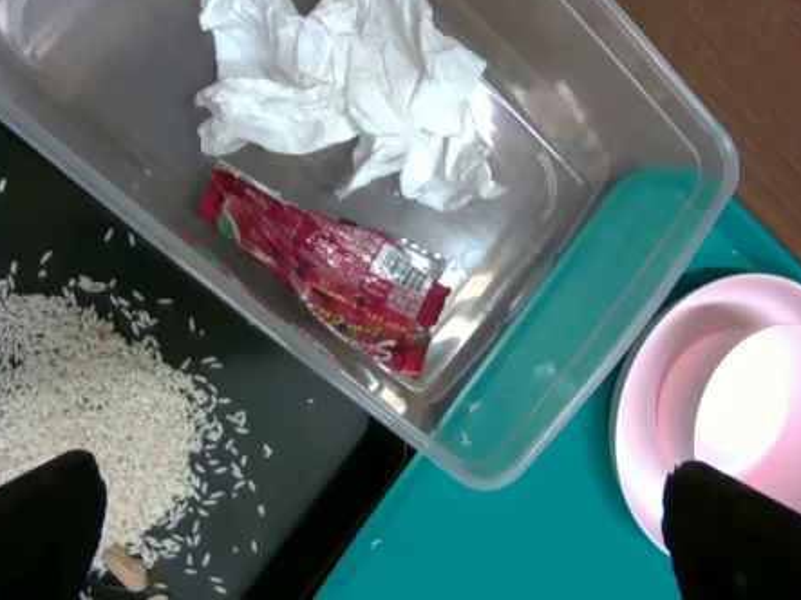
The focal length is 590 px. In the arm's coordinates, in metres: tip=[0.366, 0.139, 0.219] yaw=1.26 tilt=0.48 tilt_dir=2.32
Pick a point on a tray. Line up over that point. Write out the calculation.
Tray: at (539, 539)
Where the gripper would land: (300, 351)
Gap right in the image ~ 0.154 m
Gap up in the image ~ -0.136 m
Image right, in the arm's axes = (cos(yaw), sin(yaw)) = (cos(1.26), sin(1.26)) = (0.306, 0.952)
Image up, in the arm's axes = (-sin(yaw), cos(yaw)) = (-0.952, 0.306)
Move = gap right * image right + gap up * image up = 0.154 * (0.306, 0.952) + (-0.136) * (-0.952, 0.306) = (0.177, 0.105) m
New position = tip + move = (0.366, 0.139) + (0.177, 0.105) = (0.543, 0.244) m
Length of the move = sqrt(0.177**2 + 0.105**2) = 0.206 m
Lined up already (within 0.02 m)? 0.206 >= 0.02, so no
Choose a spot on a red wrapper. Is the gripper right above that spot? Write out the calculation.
Red wrapper: at (362, 281)
Where the gripper would land: (300, 351)
Gap right in the image ~ 0.040 m
Gap up in the image ~ 0.022 m
Image right, in the arm's axes = (cos(yaw), sin(yaw)) = (cos(1.26), sin(1.26)) = (0.306, 0.952)
Image up, in the arm's axes = (-sin(yaw), cos(yaw)) = (-0.952, 0.306)
Move = gap right * image right + gap up * image up = 0.040 * (0.306, 0.952) + 0.022 * (-0.952, 0.306) = (-0.009, 0.045) m
New position = tip + move = (0.366, 0.139) + (-0.009, 0.045) = (0.357, 0.184) m
Length of the move = sqrt((-0.009)**2 + 0.045**2) = 0.046 m
Lined up (within 0.02 m)? 0.046 >= 0.02, so no
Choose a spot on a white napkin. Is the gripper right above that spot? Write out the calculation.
White napkin: at (342, 73)
Where the gripper would land: (300, 351)
Gap right in the image ~ 0.022 m
Gap up in the image ~ 0.117 m
Image right, in the arm's axes = (cos(yaw), sin(yaw)) = (cos(1.26), sin(1.26)) = (0.306, 0.952)
Image up, in the arm's axes = (-sin(yaw), cos(yaw)) = (-0.952, 0.306)
Move = gap right * image right + gap up * image up = 0.022 * (0.306, 0.952) + 0.117 * (-0.952, 0.306) = (-0.105, 0.057) m
New position = tip + move = (0.366, 0.139) + (-0.105, 0.057) = (0.261, 0.196) m
Length of the move = sqrt((-0.105)**2 + 0.057**2) = 0.119 m
Lined up (within 0.02 m)? 0.119 >= 0.02, so no
